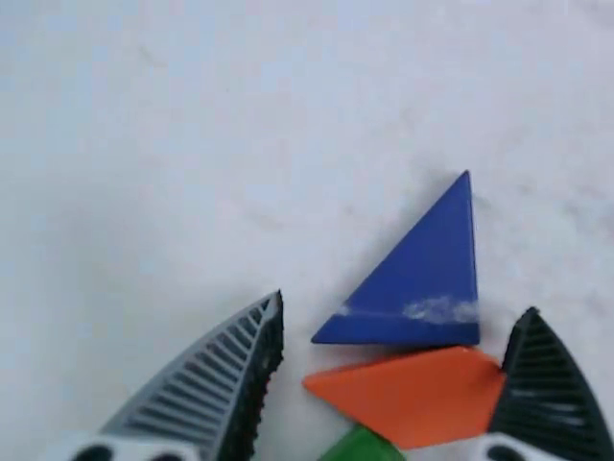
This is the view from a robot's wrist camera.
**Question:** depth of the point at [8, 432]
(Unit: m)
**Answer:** Roughly 0.16m.

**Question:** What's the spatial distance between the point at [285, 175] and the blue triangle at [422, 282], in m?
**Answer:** Best guess: 0.05m.

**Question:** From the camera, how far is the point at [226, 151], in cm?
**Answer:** 14cm or so.

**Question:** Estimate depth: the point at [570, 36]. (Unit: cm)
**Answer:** That's 12cm.

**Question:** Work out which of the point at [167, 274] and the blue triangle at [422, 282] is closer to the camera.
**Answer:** That's the blue triangle at [422, 282].

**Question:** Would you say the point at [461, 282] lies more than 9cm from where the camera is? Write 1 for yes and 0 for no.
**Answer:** 1

